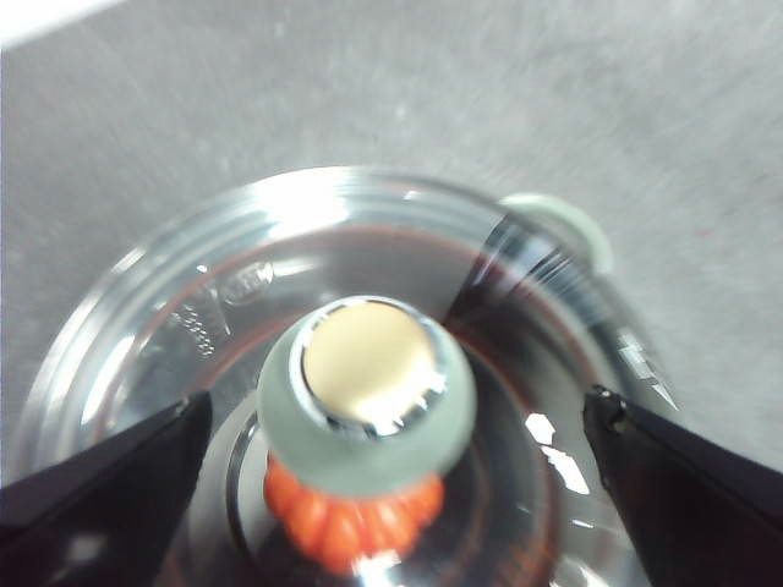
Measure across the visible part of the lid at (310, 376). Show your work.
Real span ~ 25.7 cm
Opposite edges: (38, 376), (659, 378)
Span in pixels = sqrt((659 - 38)**2 + (378 - 376)**2) = 621 px
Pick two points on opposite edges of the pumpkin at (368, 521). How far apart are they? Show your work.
Real span ~ 6.7 cm
Opposite edges: (272, 511), (423, 528)
Span in pixels = sqrt((423 - 272)**2 + (528 - 511)**2) = 152 px
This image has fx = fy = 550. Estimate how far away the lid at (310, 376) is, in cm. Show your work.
Distance = focal length * real span / span in pixels = 550 * 25.7 / 621 = 22.8 cm
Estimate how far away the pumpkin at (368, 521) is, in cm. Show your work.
Distance = focal length * real span / span in pixels = 550 * 6.7 / 152 = 24.2 cm
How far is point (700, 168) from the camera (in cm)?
48.5
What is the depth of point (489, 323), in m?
0.299
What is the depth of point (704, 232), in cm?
44.9
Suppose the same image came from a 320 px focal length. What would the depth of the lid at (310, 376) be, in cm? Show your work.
Distance = focal length * real span / span in pixels = 320 * 25.7 / 621 = 13.2 cm
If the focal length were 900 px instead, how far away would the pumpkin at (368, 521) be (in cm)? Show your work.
Distance = focal length * real span / span in pixels = 900 * 6.7 / 152 = 39.7 cm
